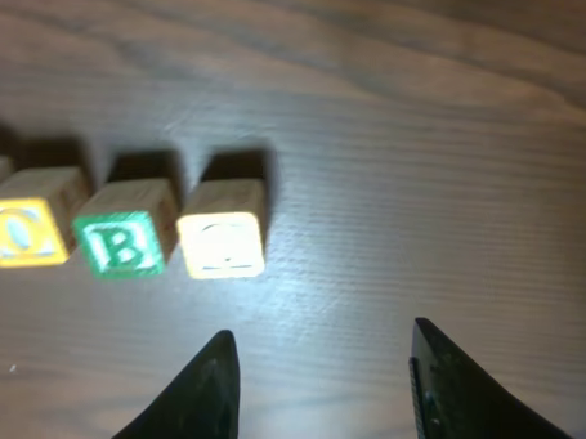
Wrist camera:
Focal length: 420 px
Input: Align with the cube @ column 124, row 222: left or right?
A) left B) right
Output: A
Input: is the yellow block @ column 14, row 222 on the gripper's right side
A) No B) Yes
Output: A
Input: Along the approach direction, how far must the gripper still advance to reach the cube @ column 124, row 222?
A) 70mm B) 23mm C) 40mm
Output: A
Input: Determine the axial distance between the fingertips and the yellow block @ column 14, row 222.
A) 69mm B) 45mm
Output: A
